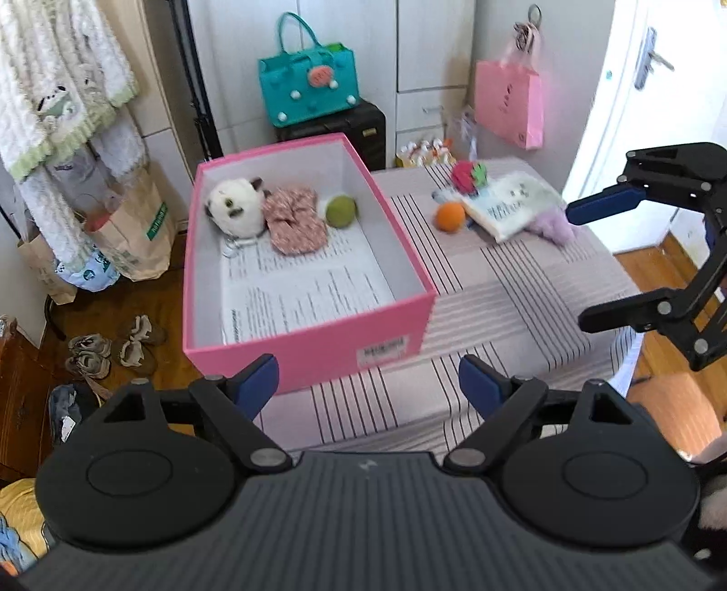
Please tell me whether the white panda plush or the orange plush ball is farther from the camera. the orange plush ball
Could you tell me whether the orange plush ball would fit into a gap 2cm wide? nope
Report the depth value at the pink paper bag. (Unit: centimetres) approximately 93.8cm
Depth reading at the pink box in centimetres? approximately 27.2cm
